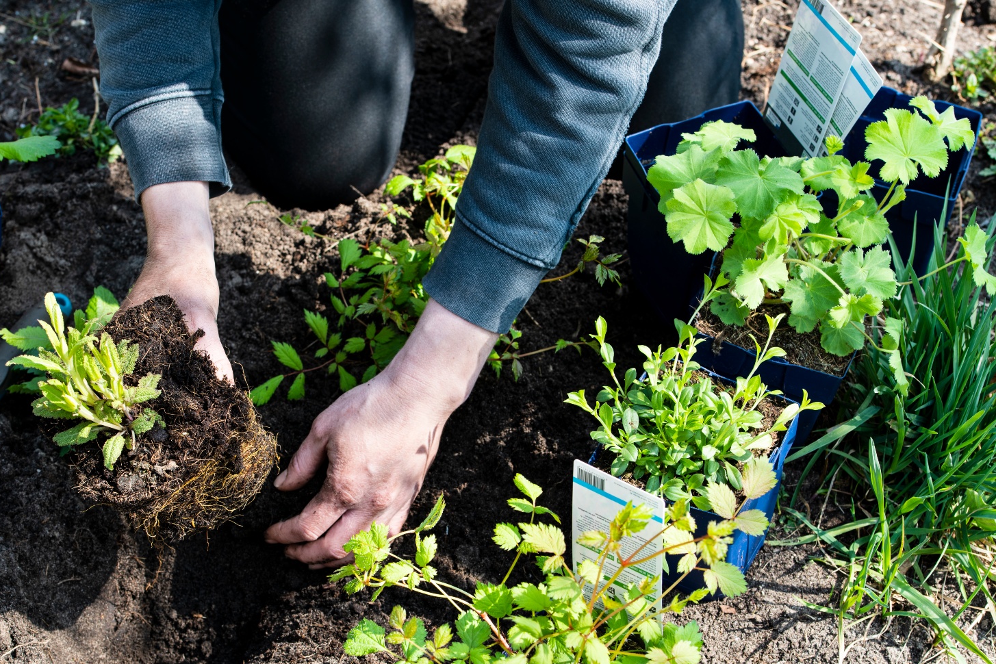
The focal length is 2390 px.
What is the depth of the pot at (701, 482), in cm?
168.7
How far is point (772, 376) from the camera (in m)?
1.708
